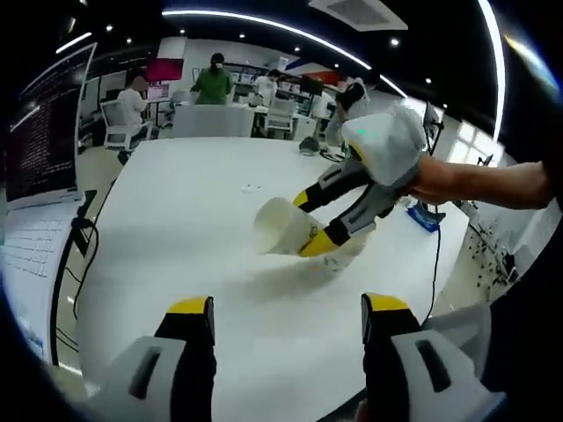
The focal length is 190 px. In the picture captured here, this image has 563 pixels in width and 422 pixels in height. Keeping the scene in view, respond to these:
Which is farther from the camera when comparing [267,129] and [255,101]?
[255,101]

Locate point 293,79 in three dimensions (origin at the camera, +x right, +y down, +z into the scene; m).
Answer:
(0.220, -3.956, 4.575)

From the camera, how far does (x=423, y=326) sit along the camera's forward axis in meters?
0.29

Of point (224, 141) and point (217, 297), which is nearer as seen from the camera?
point (217, 297)

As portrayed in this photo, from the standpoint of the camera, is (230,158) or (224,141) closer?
(230,158)

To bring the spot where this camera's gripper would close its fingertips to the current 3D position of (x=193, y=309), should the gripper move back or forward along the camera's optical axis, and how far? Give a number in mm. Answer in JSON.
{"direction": "back", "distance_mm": 42}

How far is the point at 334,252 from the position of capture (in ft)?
1.12

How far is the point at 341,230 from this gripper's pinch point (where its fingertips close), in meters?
0.11

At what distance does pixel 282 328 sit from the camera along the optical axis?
0.874ft

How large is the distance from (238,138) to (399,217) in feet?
3.20

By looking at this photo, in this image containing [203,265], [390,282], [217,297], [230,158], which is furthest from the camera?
[230,158]

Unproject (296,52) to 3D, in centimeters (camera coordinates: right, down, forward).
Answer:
(32.6, -478.4, 407.1)

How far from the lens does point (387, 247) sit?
0.51 meters

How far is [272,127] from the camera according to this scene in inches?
115.39

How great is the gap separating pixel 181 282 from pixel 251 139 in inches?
38.50

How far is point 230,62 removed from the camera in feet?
11.87

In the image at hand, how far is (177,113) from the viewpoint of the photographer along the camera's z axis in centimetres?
82.1

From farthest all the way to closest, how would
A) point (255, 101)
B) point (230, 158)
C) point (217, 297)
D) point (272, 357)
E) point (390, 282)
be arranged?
1. point (255, 101)
2. point (230, 158)
3. point (390, 282)
4. point (217, 297)
5. point (272, 357)

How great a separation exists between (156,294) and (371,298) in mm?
330

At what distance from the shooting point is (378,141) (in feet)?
0.48

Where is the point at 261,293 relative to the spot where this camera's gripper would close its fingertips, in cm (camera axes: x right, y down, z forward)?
(-4.2, 9.8, 18.9)

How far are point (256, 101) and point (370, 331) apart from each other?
158.63 inches

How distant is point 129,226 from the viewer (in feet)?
1.10

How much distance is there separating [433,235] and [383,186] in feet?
2.49

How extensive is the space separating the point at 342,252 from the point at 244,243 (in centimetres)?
20.9

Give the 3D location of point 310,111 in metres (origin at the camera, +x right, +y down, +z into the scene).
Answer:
(0.593, -2.472, 4.105)

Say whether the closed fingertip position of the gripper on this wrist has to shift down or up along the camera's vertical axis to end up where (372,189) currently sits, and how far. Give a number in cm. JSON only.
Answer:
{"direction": "up", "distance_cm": 7.5}
